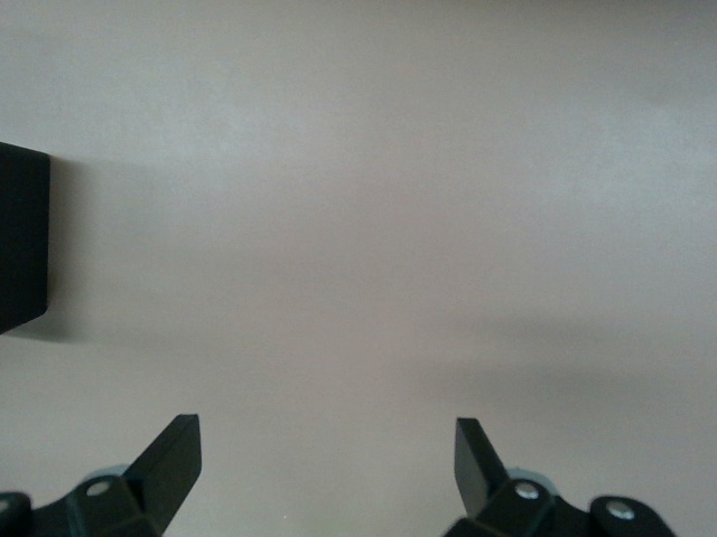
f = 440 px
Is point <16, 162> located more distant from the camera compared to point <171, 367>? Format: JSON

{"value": false}

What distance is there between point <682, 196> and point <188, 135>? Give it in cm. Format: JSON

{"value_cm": 63.8}

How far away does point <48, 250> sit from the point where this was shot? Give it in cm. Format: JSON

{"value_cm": 59.1}

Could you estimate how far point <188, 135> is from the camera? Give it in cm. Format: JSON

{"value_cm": 56.2}

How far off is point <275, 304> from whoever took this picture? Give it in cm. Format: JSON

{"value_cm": 58.8}

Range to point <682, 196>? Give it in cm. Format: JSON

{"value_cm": 54.4}

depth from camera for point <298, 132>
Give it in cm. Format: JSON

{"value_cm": 55.5}

